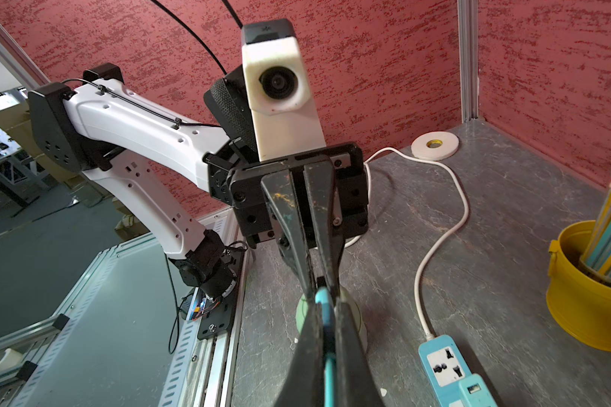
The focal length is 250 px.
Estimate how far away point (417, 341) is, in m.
0.375
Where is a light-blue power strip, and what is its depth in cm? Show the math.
Location: (445, 370)
Endpoints: (433, 389), (469, 370)
Span in the image = sqrt((469 - 433)**2 + (389 - 370)**2) = 41 px
Actual span ~ 4.9 cm
Distance = focal length * actual span / span in the image = 250 * 4.9 / 41 = 29.9 cm
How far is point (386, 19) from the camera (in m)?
0.641
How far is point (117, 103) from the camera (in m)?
0.298
